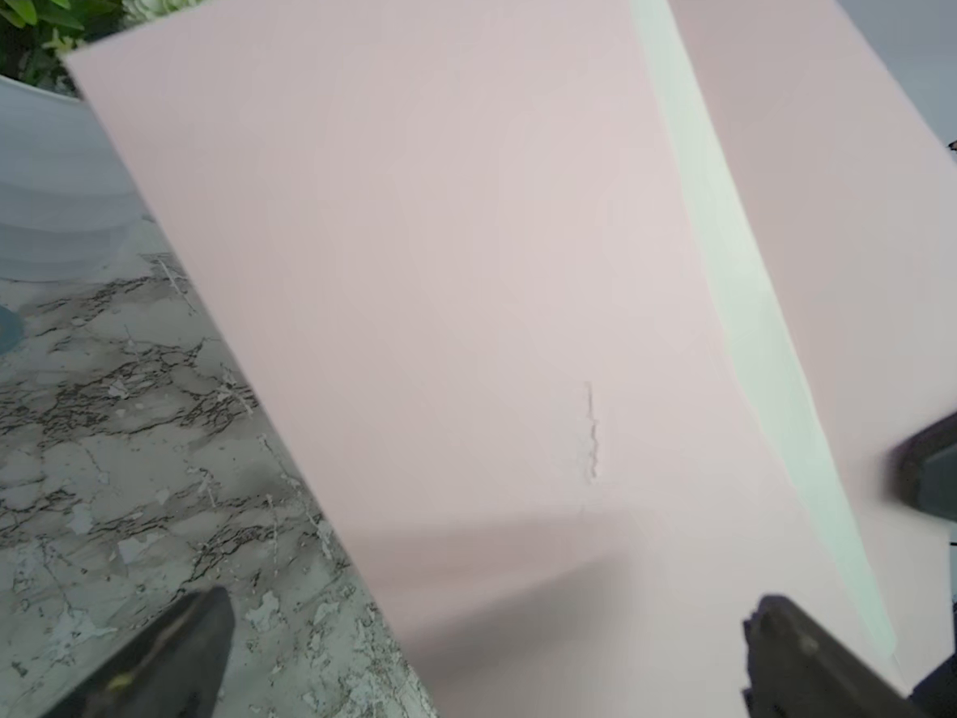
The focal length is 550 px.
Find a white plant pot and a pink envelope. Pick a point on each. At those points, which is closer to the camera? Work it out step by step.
White plant pot: pixel (16, 193), depth ≈ 23.4 cm
Pink envelope: pixel (394, 143), depth ≈ 9.5 cm
Comparison: 9.5 < 23.4
Closer: pink envelope
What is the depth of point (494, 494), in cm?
10.6
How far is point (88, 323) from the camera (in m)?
0.291
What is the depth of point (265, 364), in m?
0.092
